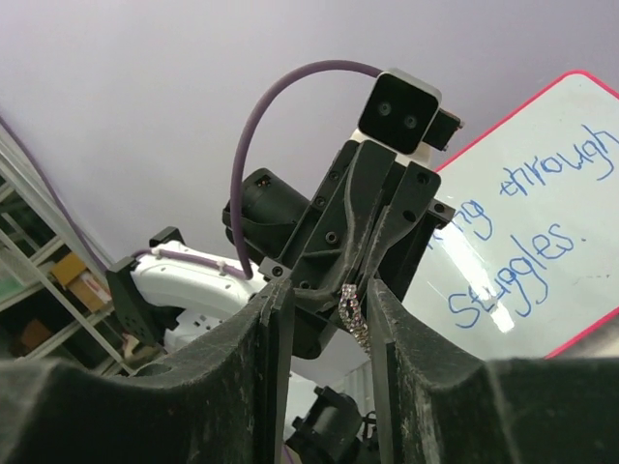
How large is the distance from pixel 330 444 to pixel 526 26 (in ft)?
2.23

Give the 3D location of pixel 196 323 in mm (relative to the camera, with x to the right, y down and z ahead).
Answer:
(-133, 109, 513)

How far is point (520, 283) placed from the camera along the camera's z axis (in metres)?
0.52

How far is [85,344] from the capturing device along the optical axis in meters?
2.66

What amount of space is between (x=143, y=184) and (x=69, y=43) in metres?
0.25

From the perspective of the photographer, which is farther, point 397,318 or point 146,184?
point 146,184

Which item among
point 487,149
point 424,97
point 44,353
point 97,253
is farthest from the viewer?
point 44,353

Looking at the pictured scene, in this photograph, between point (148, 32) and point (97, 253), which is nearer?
point (148, 32)

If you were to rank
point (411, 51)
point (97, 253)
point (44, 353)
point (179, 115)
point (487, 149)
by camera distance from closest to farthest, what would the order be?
point (487, 149) < point (411, 51) < point (179, 115) < point (97, 253) < point (44, 353)

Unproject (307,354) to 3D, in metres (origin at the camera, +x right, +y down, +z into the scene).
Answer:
(-0.001, 0.105, 0.361)

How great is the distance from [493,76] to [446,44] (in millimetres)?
94

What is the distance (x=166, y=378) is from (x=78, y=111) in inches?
31.34

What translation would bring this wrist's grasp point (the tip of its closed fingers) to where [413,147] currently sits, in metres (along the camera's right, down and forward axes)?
(0.060, -0.074, 0.115)

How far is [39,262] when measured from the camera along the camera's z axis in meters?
2.37

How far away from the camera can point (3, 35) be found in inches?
28.13

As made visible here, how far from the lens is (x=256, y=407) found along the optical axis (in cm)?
10.0

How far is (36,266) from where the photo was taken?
2.37 meters

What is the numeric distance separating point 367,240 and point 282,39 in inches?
23.59

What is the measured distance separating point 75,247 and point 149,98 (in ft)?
0.97

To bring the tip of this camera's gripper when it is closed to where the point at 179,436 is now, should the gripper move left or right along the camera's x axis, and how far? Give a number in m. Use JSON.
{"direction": "left", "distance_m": 0.024}

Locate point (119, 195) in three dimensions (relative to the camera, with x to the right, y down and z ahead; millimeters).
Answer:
(-334, -64, 771)

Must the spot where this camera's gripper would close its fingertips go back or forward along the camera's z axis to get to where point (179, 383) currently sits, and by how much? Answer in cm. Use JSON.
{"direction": "back", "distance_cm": 8.9}

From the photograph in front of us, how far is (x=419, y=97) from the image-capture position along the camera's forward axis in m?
0.25

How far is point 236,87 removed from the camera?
27.74 inches

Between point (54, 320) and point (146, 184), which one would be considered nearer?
point (146, 184)

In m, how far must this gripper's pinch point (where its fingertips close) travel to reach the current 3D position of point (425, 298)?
0.45

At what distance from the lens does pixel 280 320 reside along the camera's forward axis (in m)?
0.13
